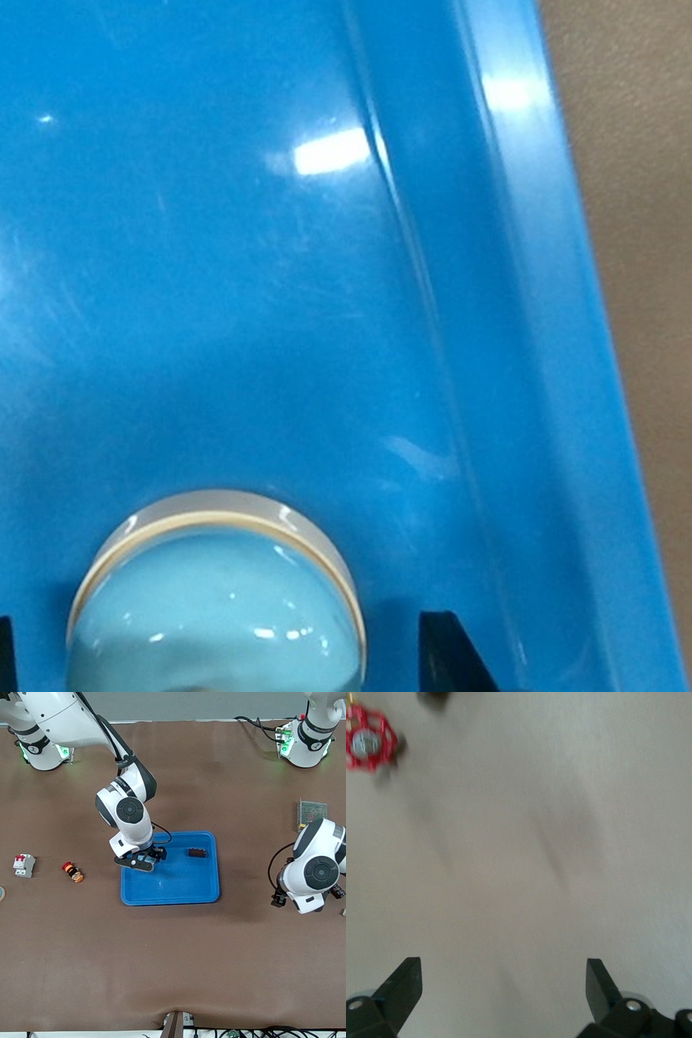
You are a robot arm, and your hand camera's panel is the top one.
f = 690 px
In this picture, how far from the camera is the pale blue bell at (218, 651)? Reply in plain English. Answer: The pale blue bell at (218, 651) appears at a camera distance of 4.7 inches.
How much farther into the scene does the point at (122, 274) lie than the point at (224, 676)? Reply in plain English. Answer: The range offset of the point at (122, 274) beyond the point at (224, 676) is 0.9 inches.
Can you estimate how far the point at (328, 56) is from the point at (622, 226)? Reply in plain English. Answer: The real-world distance between the point at (622, 226) and the point at (328, 56) is approximately 2.8 inches.
Let me know the depth of the point at (622, 226). Reply in plain English. Answer: The point at (622, 226) is at a depth of 6.2 inches.
What distance separates the point at (632, 527) from the camera? Reply in plain English. Answer: The estimated depth of the point at (632, 527) from the camera is 5.1 inches.
Report the point-to-point distance between the point at (224, 676) and the pale blue bell at (218, 651). Reply in plain English. Answer: A string stretched from the point at (224, 676) to the pale blue bell at (218, 651) would measure 0.2 inches.
what is distance of the point at (157, 320) to the camera
Reply in plain English. Answer: The distance from the camera to the point at (157, 320) is 5.7 inches.
Where along the depth axis is the point at (328, 56), counting from the camera? Reply in plain English. Answer: The point at (328, 56) is at a depth of 5.6 inches.
